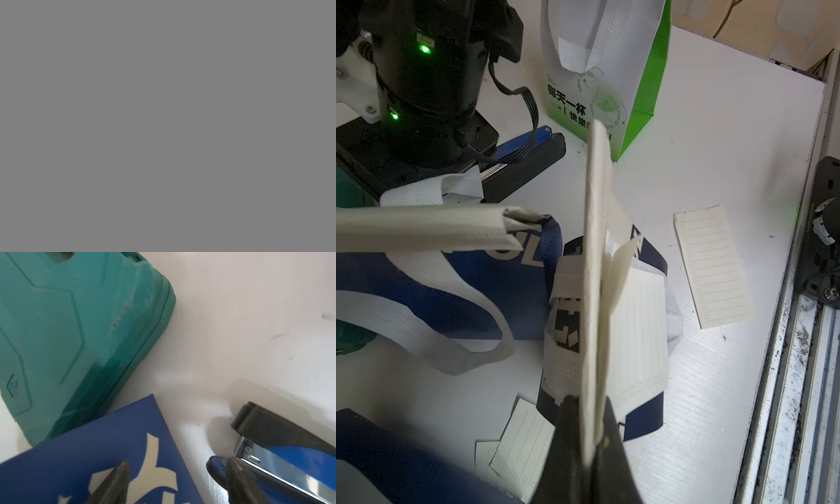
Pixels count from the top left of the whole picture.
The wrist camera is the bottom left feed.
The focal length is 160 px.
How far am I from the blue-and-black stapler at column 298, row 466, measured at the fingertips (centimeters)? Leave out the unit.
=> 8.1
